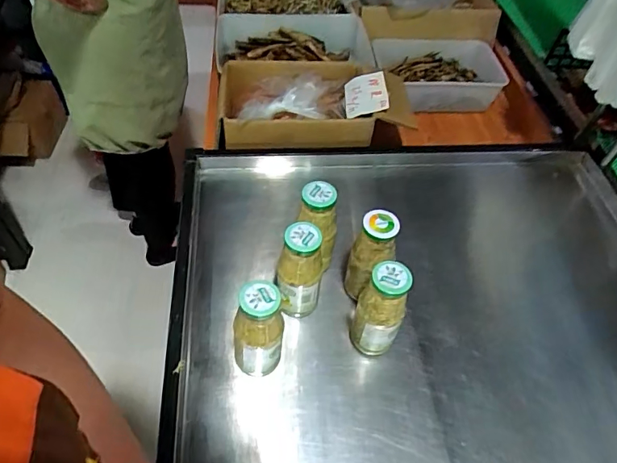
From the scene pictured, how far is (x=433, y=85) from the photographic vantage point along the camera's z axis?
1.132 meters

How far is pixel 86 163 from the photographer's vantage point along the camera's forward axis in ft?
6.072

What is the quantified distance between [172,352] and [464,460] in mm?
410

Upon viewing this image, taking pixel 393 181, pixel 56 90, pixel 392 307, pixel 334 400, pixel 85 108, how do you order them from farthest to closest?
pixel 56 90 > pixel 85 108 > pixel 393 181 > pixel 334 400 > pixel 392 307

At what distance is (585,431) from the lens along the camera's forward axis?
0.626 metres

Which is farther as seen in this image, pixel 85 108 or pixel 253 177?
pixel 85 108

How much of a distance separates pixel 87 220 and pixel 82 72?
0.891 meters

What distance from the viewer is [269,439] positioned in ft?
2.040

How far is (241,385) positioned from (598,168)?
0.787m

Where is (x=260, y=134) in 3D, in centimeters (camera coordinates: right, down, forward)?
(-9.5, -19.1, 92.6)

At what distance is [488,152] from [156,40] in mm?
726

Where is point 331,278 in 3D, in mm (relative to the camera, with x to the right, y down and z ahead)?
(38, 79, 791)

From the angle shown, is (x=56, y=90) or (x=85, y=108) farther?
(x=56, y=90)

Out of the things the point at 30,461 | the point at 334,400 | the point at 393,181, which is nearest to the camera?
the point at 30,461

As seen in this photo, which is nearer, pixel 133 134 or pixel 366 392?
pixel 366 392

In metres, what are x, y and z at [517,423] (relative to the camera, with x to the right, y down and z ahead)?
(0.282, 0.259, 0.637)

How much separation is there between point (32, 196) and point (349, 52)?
1348 mm

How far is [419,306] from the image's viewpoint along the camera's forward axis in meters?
0.735

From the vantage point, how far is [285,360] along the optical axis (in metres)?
0.690

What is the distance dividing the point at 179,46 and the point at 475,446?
1017mm

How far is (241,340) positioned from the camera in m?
0.601

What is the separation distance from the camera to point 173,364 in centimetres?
63.8

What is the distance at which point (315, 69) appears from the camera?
3.422 feet
